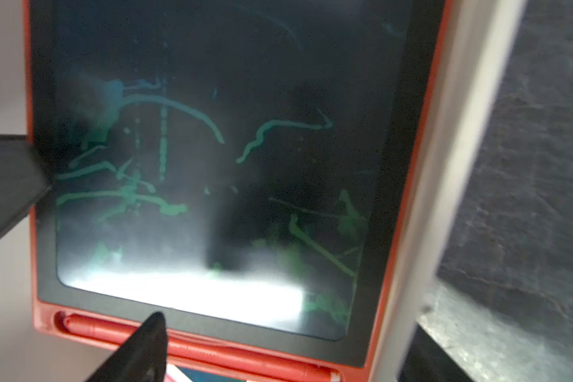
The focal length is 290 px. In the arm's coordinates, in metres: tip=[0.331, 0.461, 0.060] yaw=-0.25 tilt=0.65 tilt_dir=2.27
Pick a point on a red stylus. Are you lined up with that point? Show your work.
Red stylus: at (254, 357)
Going straight down, the gripper lands at: (281, 327)
Offset right in the image ≈ -0.010 m
Offset up in the image ≈ -0.013 m
Image right, in the arm's axes = (cos(yaw), sin(yaw)) = (cos(-0.25), sin(-0.25)) = (0.969, -0.247)
Image up, in the arm's axes = (-sin(yaw), cos(yaw)) = (0.247, 0.969)
Move = offset right × image right + offset up × image up = -0.010 × (0.969, -0.247) + (-0.013) × (0.247, 0.969) = (-0.013, -0.010) m
Goal = tip + move = (0.331, 0.461) + (-0.013, -0.010) = (0.318, 0.451) m
Length of the move = √((-0.013)² + (-0.010)²) = 0.016 m
Lined up (within 0.02 m)? 0.016 < 0.02, so yes
